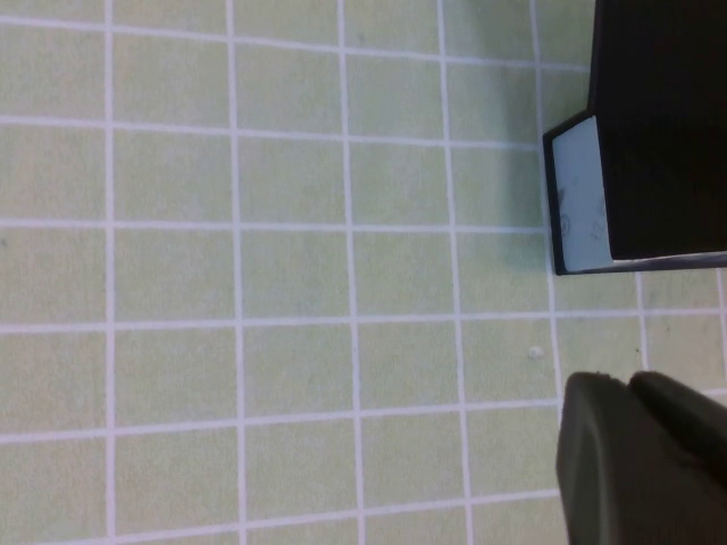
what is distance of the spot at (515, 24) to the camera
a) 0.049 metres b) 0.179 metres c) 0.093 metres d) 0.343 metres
d)

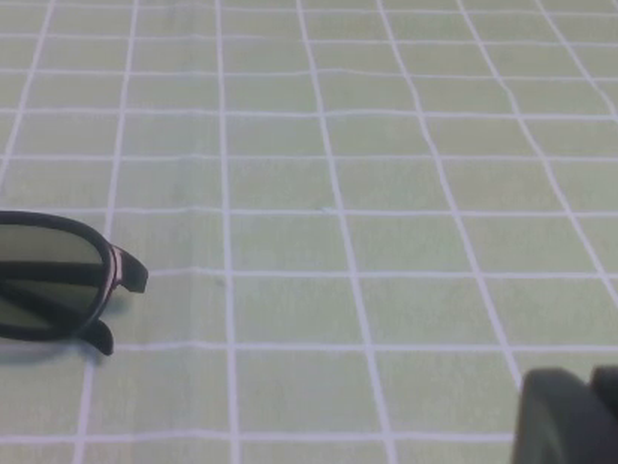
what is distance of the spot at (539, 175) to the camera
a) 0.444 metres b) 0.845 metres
a)

